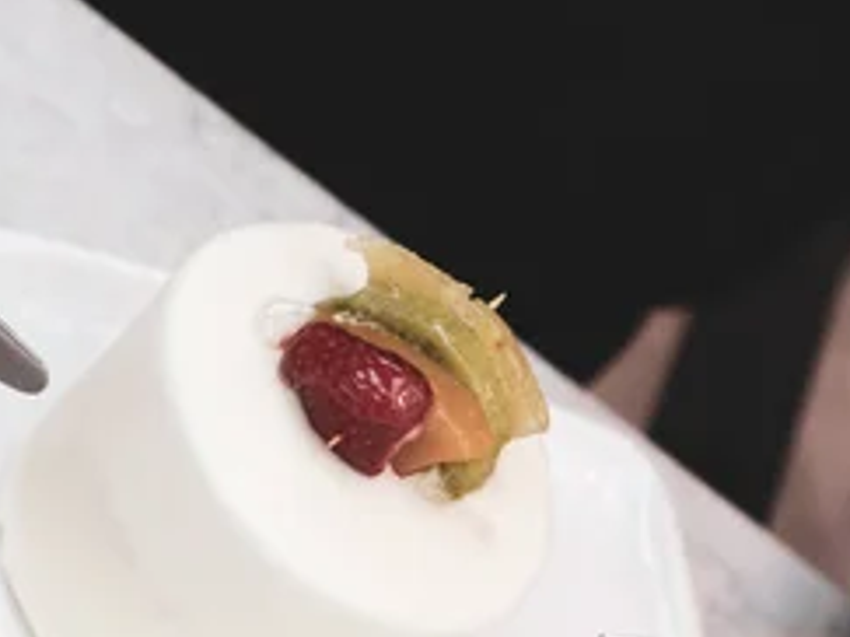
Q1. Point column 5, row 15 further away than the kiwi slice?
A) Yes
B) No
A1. A)

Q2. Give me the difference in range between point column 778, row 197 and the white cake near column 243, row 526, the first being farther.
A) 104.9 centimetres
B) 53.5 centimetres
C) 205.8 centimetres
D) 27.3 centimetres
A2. D)

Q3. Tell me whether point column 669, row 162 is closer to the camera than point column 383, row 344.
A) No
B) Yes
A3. A)

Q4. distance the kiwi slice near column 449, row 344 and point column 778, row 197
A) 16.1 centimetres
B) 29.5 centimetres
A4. B)

